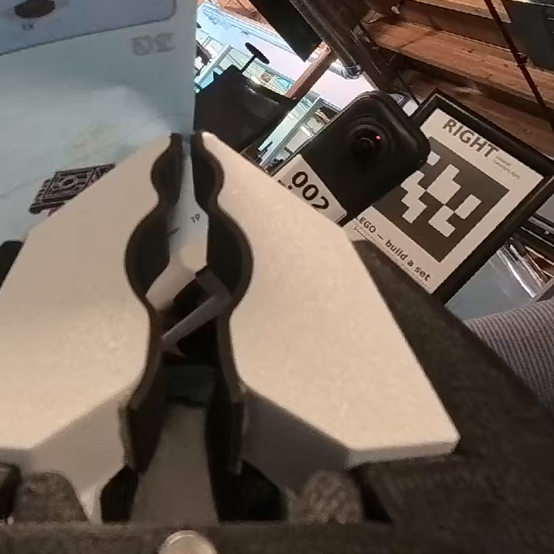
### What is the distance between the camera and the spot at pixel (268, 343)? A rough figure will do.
3 in

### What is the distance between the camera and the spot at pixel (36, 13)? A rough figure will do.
4 in

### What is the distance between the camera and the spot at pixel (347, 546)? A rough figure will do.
2 in

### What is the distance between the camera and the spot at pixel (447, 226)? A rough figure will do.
36 in

